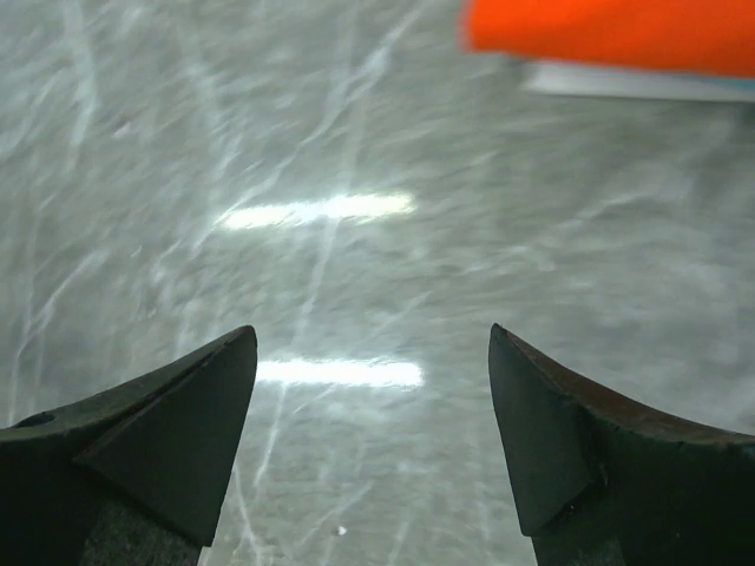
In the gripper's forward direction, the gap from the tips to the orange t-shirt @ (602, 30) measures 145 mm.
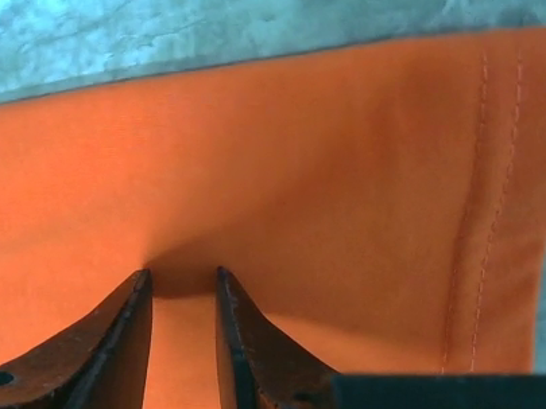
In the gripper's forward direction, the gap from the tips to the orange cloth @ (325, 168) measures 11 mm.
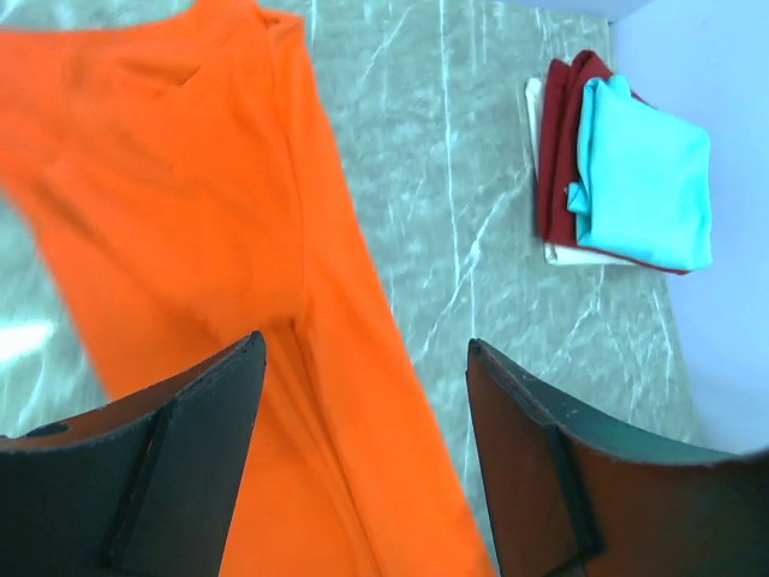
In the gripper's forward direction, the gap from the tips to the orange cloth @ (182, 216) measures 161 mm.
